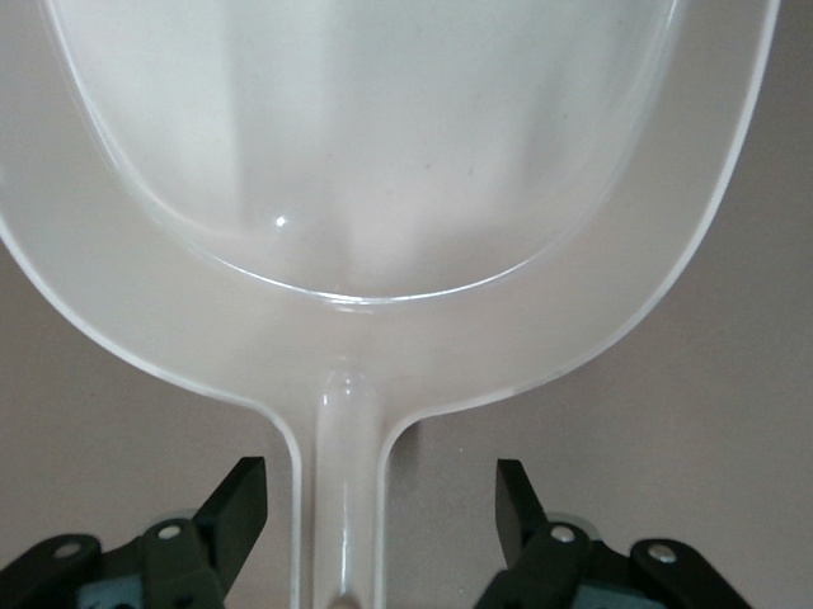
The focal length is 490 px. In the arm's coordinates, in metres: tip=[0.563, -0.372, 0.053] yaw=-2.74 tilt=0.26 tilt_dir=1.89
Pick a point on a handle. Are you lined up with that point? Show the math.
Handle: pixel (346, 482)
Going straight down, the gripper lands at: (379, 493)
Offset right in the picture ≈ -0.011 m
Offset up in the picture ≈ 0.006 m
Picture right, in the arm's axes = (cos(yaw), sin(yaw)) = (cos(-2.74), sin(-2.74)) = (-0.920, -0.391)
Picture up, in the arm's axes = (-sin(yaw), cos(yaw)) = (0.391, -0.920)
Move = offset right × picture right + offset up × picture up = -0.011 × (-0.920, -0.391) + 0.006 × (0.391, -0.920) = (0.012, -0.001) m
New position = tip + move = (0.563, -0.372) + (0.012, -0.001) = (0.575, -0.373) m
Distance to move = √(0.012² + (-0.001)²) = 0.012 m
Lined up (within 0.02 m)? 0.012 < 0.02, so yes
